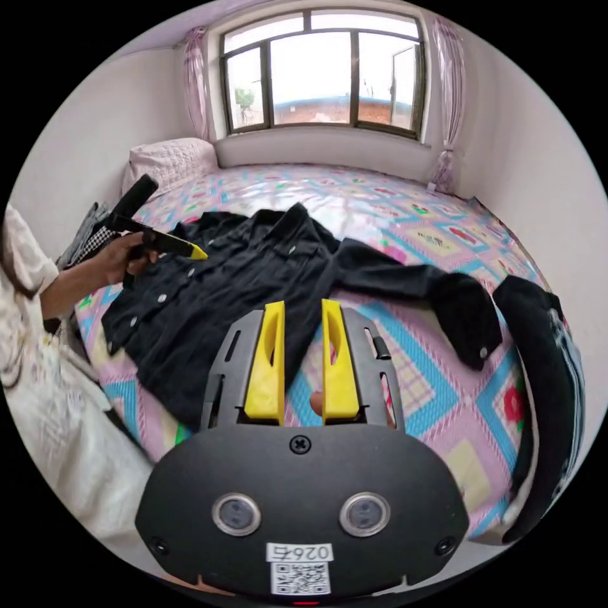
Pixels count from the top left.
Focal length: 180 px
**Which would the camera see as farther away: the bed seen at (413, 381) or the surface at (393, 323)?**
The surface at (393, 323)

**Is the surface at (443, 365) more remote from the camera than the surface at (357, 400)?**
Yep

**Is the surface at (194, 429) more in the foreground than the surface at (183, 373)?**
Yep

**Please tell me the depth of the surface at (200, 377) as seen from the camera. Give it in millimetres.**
Roughly 241 millimetres

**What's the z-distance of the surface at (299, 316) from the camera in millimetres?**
Roughly 289 millimetres

